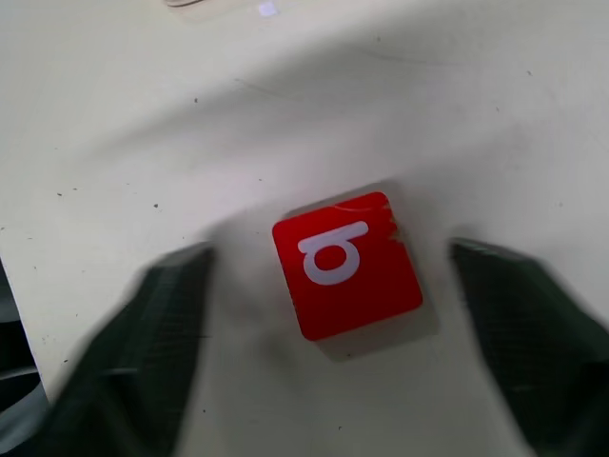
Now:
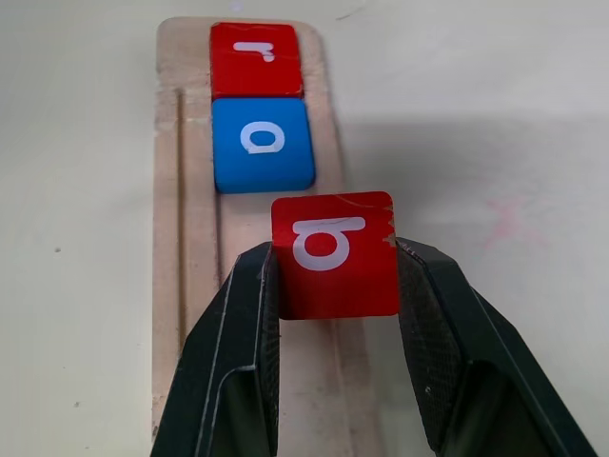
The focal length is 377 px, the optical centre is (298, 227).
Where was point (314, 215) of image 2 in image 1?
moved
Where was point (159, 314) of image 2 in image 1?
out of view
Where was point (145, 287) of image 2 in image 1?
out of view
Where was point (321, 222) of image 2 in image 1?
moved
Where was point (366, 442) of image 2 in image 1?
out of view
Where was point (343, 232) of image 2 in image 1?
moved
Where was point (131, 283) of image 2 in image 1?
out of view
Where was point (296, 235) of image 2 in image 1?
moved
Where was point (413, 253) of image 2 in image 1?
on the gripper
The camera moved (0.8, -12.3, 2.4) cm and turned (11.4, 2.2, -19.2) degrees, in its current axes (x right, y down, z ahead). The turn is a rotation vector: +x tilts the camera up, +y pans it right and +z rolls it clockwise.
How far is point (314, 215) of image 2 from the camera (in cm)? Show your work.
In image 1: it moved, so can't triangulate
Depth: about 9.8 cm
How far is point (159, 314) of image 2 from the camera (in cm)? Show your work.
In image 1: out of view, so can't triangulate
Depth: about 12.3 cm
